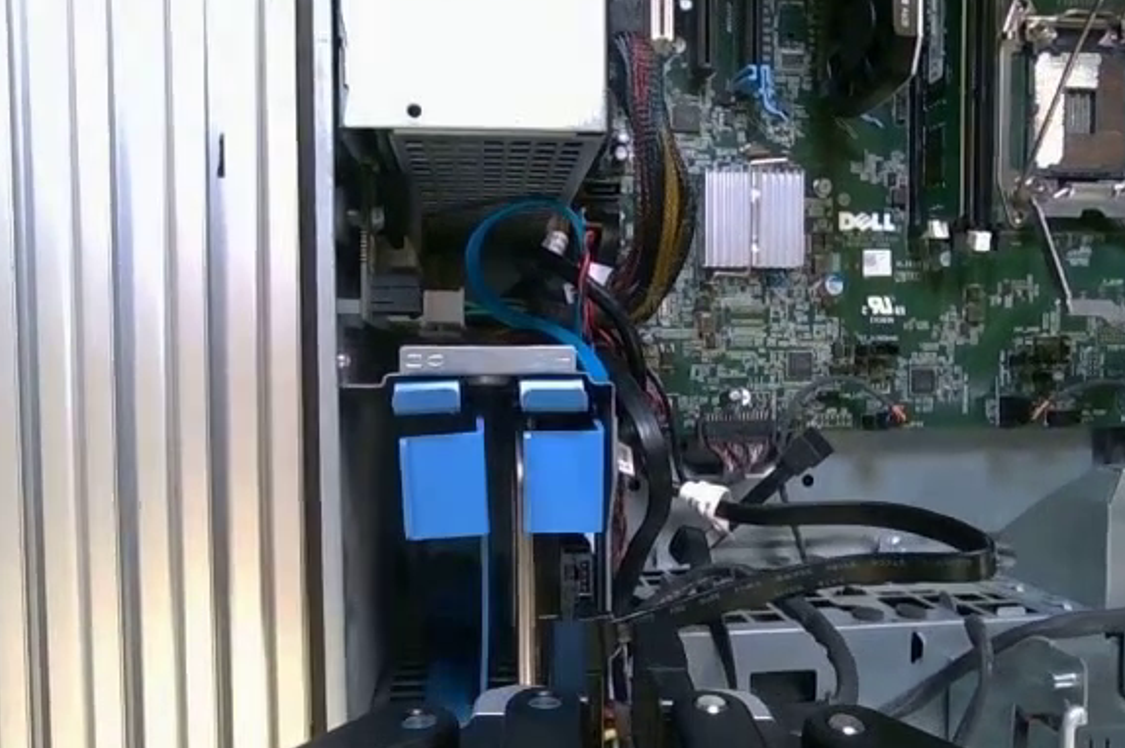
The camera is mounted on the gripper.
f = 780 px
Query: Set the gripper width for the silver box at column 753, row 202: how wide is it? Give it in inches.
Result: I'd estimate 1.7 in.
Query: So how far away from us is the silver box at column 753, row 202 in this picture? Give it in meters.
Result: 0.327 m.
